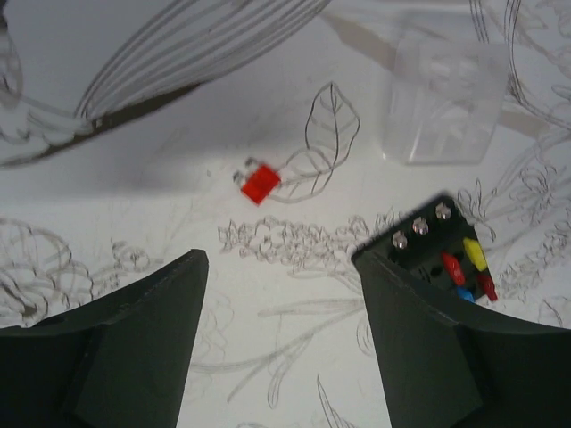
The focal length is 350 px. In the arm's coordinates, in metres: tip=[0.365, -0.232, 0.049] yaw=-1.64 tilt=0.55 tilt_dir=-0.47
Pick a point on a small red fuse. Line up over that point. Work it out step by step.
Small red fuse: at (256, 185)
Going straight down, the gripper lands at: (255, 220)
Offset right in the image ~ 0.001 m
Offset up in the image ~ 0.021 m
Image right, in the arm's axes = (cos(yaw), sin(yaw)) = (cos(-1.64), sin(-1.64)) = (-0.069, -0.998)
Image up, in the arm's axes = (-sin(yaw), cos(yaw)) = (0.998, -0.069)
Move = offset right * image right + offset up * image up = 0.001 * (-0.069, -0.998) + 0.021 * (0.998, -0.069) = (0.021, -0.002) m
Goal = tip + move = (0.365, -0.232) + (0.021, -0.002) = (0.386, -0.234) m
Distance to move = sqrt(0.021**2 + (-0.002)**2) = 0.021 m
Lined up before moving (within 0.02 m)? 0.021 >= 0.02, so no
